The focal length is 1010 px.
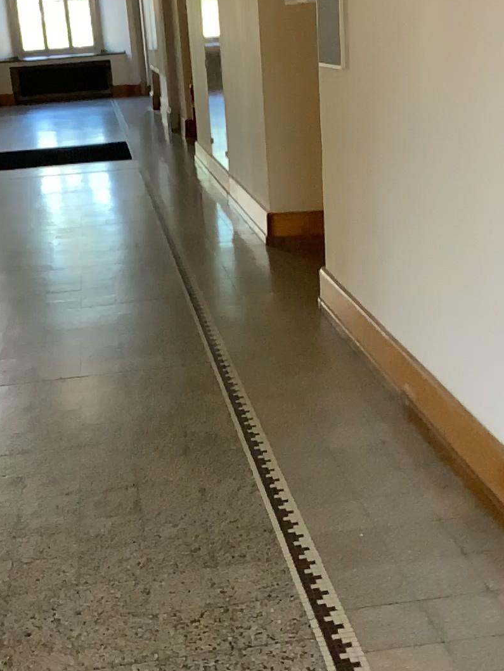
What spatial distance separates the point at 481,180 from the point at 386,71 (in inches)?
39.9

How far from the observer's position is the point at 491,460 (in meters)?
3.10

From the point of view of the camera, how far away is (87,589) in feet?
9.34

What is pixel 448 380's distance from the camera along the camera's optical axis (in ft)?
11.6

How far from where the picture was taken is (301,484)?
341 cm

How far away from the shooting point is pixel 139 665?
2494 mm

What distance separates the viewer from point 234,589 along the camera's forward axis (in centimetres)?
281

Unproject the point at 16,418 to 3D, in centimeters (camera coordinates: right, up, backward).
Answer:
(-97, -34, -412)

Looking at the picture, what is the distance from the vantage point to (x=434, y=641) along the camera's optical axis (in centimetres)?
251

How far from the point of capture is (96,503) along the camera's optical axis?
11.0 feet

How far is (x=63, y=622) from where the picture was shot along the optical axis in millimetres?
2692

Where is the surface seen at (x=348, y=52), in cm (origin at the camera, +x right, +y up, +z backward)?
(42, 122, -440)

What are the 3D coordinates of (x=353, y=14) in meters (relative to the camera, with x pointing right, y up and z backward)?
(0.42, 1.33, -4.22)
